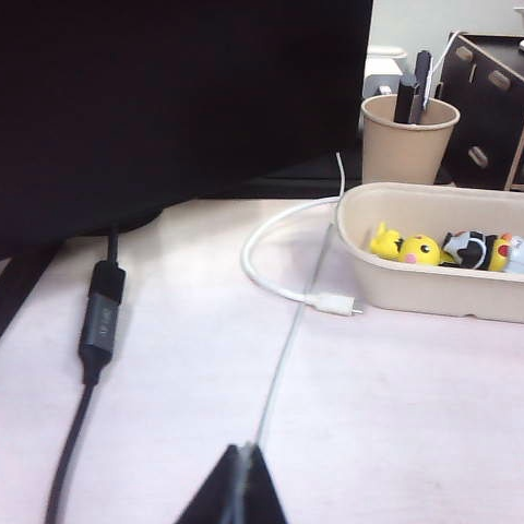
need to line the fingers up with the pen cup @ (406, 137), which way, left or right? right
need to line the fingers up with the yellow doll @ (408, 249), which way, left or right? right
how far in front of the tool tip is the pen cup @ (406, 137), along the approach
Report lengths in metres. approximately 0.301 m
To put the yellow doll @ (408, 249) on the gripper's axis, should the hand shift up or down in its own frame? down
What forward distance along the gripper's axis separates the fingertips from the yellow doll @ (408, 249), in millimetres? approximately 242 mm
